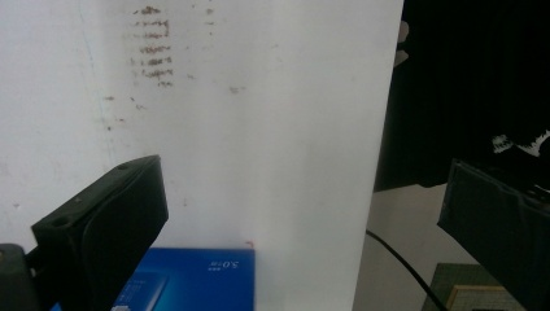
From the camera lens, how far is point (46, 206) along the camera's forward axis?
31.9cm

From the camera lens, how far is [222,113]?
294 millimetres

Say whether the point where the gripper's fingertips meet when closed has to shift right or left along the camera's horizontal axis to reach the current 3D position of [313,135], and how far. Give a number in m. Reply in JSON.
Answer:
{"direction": "right", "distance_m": 0.032}

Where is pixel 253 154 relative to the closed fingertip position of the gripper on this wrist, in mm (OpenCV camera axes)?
(-34, -9, 198)

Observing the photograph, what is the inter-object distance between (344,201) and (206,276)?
178 mm

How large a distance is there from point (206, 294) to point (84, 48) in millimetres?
268

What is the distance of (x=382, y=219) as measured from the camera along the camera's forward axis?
3.687 feet

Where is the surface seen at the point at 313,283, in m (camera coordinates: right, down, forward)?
(0.051, 0.172, 0.379)

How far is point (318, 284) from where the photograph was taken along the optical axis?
380mm

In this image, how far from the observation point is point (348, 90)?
294mm

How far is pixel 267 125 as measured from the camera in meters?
0.301

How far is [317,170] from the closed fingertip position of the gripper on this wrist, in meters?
0.213

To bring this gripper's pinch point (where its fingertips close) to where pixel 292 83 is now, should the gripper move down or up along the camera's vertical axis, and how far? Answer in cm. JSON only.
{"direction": "up", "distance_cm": 8.1}

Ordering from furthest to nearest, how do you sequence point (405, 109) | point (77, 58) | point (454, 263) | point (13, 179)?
point (454, 263)
point (405, 109)
point (13, 179)
point (77, 58)

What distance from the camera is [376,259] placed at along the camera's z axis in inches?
47.01

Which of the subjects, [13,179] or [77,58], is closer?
[77,58]

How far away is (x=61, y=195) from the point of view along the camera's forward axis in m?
0.315

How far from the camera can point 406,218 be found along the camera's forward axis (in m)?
1.135

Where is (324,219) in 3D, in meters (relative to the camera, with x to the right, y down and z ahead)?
(0.061, 0.078, 0.346)

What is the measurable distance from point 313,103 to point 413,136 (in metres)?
0.217

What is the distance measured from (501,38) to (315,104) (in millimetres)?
256

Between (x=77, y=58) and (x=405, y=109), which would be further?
(x=405, y=109)

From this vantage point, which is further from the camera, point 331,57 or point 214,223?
point 214,223

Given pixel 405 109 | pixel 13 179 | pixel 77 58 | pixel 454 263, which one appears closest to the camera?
pixel 77 58

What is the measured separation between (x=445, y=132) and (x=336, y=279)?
0.874ft

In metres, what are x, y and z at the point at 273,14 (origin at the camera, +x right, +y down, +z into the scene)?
(-0.002, -0.134, 0.266)

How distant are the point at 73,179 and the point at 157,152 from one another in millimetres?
101
